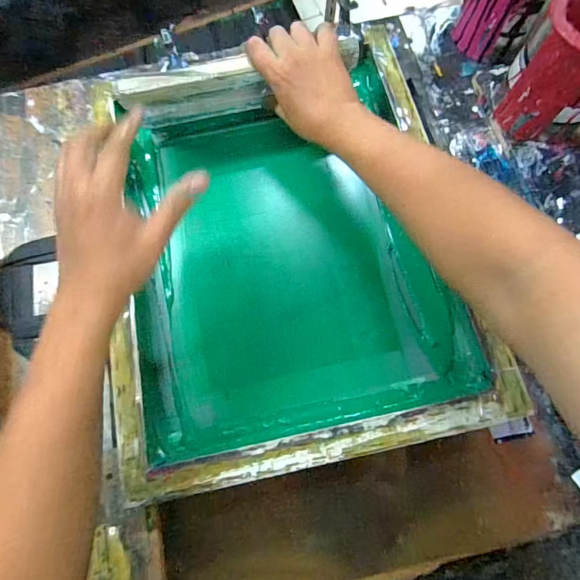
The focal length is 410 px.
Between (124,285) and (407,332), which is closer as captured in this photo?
(124,285)

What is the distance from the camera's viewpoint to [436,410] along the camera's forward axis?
1.379 feet

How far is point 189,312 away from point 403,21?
20.50 inches

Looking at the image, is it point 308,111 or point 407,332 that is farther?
point 407,332

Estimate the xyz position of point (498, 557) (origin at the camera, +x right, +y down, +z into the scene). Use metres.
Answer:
(0.201, 0.256, 0.435)

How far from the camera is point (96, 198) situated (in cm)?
30.1

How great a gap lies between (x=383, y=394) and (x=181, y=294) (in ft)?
0.841

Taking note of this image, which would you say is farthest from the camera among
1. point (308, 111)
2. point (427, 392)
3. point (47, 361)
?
point (427, 392)

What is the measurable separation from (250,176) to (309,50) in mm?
173

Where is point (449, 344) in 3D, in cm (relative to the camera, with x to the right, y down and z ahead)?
(17.5, 5.8, 46.8)

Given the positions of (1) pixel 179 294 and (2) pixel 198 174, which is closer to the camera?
(2) pixel 198 174

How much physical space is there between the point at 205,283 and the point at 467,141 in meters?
0.386

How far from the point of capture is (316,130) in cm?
40.8

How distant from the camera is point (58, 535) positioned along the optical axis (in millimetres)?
300

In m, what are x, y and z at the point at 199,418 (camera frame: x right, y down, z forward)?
(-0.098, 0.137, 0.464)

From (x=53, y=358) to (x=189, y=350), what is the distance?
0.609 ft

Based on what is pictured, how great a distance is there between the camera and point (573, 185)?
1.617 ft

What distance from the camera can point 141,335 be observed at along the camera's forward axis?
479mm

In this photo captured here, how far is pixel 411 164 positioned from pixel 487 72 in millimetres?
315

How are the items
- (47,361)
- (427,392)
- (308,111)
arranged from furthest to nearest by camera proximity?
(427,392) → (308,111) → (47,361)

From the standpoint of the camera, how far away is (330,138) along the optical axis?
1.307 feet

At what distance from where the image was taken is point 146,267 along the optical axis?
33.7 centimetres

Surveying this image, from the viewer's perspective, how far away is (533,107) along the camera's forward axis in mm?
461
